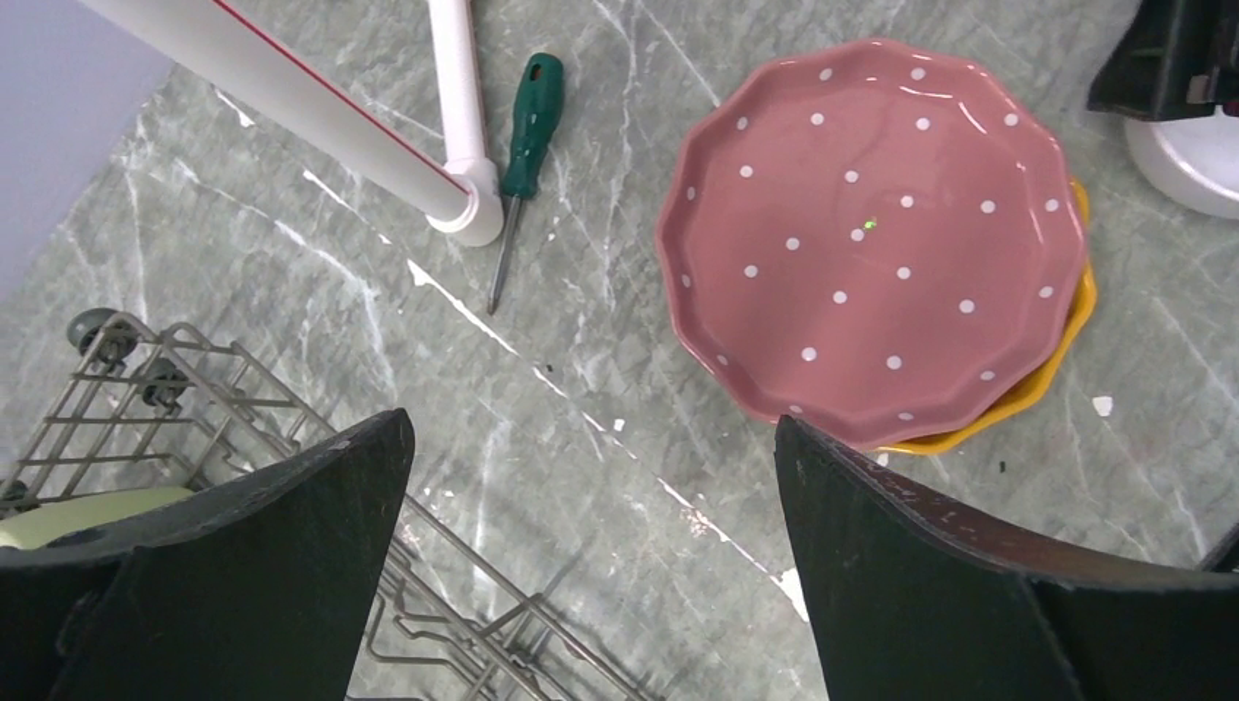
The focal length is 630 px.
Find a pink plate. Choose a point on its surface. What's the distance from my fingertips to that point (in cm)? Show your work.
Where the fingertips would meet: at (592, 428), depth ≈ 14.9 cm
Pink plate: at (871, 232), depth ≈ 31.2 cm
Ahead = object depth - fingertip depth = 31.2 - 14.9 = 16.3 cm
Right of the fingertips ≈ 13.2 cm
Down from the fingertips ≈ -7.8 cm
Straight-line distance = sqrt(ahead^2 + right^2 + down^2) = sqrt(16.3^2 + 13.2^2 + (-7.8)^2) = 22.4 cm
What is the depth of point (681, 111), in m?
0.376
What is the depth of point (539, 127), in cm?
37.8
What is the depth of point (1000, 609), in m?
0.063
